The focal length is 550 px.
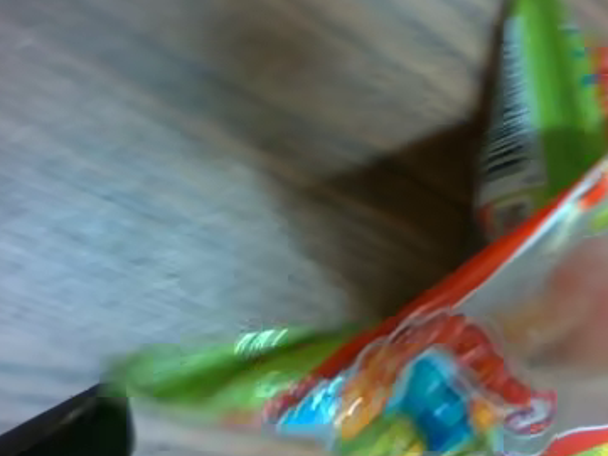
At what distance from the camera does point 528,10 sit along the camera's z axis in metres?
0.119

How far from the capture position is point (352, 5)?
4.71 inches

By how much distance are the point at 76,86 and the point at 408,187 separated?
0.080 metres

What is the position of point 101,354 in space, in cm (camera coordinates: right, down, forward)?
(-5.5, 3.5, 16.2)

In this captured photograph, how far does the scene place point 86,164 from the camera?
0.136 meters

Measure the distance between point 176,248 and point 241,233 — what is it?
0.017 m

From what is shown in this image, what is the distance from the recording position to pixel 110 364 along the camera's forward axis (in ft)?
0.537

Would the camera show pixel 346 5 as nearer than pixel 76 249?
Yes

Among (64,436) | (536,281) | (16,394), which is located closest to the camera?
(64,436)

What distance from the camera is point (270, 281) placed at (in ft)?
0.502

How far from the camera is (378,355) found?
12.3cm

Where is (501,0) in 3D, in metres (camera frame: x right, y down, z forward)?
(0.045, -0.053, 0.119)

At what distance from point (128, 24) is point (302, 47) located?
0.120 feet

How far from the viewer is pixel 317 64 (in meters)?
0.126

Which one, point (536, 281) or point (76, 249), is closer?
point (536, 281)

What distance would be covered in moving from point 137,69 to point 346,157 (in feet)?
0.167

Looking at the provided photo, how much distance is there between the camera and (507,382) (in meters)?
0.118

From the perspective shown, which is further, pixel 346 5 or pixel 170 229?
pixel 170 229

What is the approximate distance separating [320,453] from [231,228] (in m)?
0.088

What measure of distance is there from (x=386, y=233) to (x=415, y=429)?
50 millimetres

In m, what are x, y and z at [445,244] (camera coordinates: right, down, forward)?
(0.040, 0.005, 0.149)

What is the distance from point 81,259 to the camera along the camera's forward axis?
14.8 centimetres

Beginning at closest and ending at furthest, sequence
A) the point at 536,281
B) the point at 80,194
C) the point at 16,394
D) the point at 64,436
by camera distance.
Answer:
the point at 64,436
the point at 536,281
the point at 80,194
the point at 16,394
